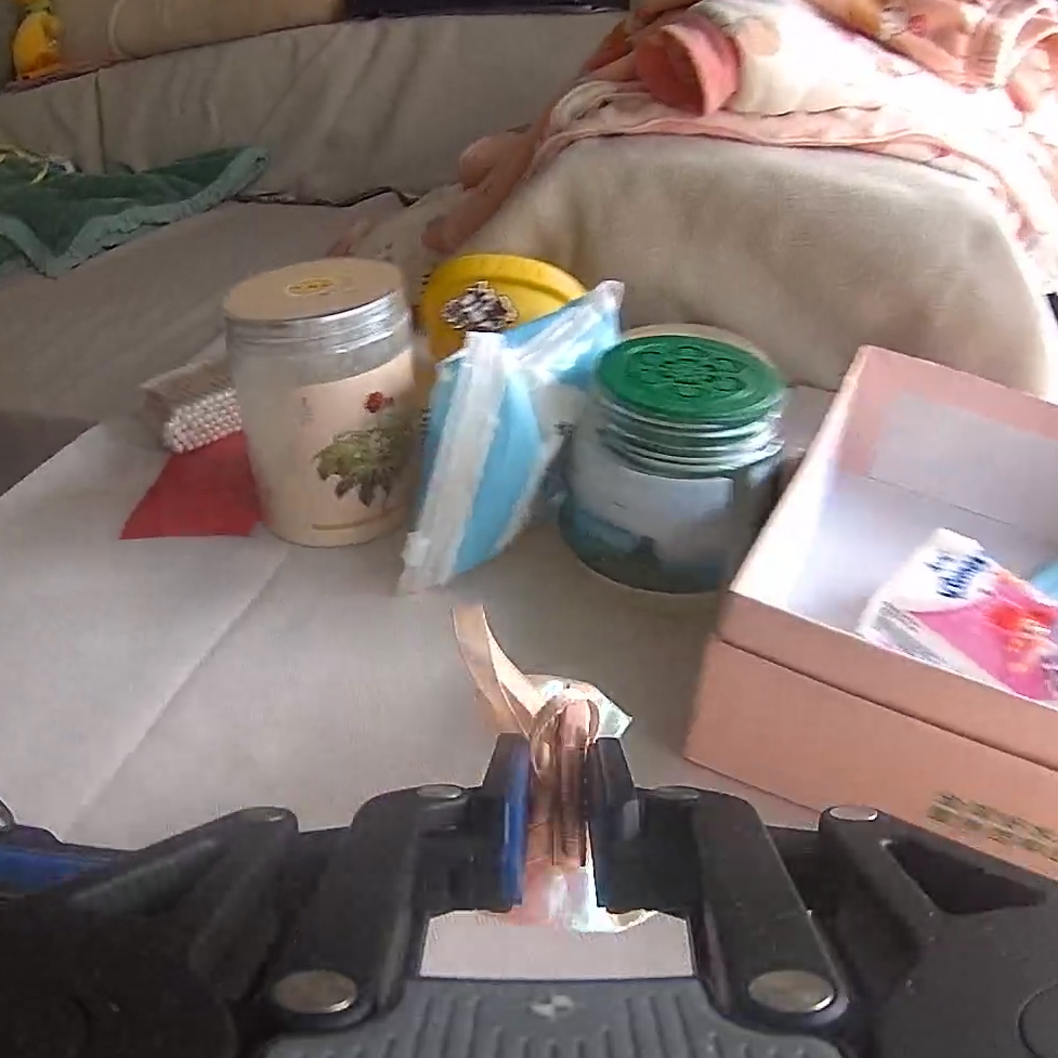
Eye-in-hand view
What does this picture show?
A black gripper holds a shiny, crinkled item over a pale surface with jars, a blue and white packet and an open box, with a fabric-covered sofa or bed behind.
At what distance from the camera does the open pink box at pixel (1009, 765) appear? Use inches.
About 7.0 inches.
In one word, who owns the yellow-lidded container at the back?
Unknown
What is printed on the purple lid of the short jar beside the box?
The short jar's lid is green, not purple, and it has a raised flower-like pattern.
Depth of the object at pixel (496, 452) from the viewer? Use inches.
10.6 inches.
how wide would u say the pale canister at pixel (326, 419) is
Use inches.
Best guess: 2.7 inches.
